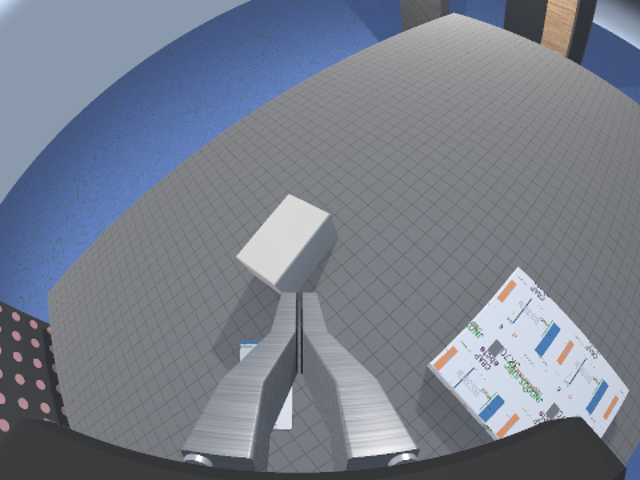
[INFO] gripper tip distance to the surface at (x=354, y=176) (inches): 9.9
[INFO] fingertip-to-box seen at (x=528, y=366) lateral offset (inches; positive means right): 7.3
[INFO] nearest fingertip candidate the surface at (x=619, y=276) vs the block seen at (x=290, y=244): block seen at (x=290, y=244)
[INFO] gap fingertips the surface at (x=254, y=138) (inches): 14.5
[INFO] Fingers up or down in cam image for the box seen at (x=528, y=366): down
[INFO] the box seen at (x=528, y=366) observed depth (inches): 7.1
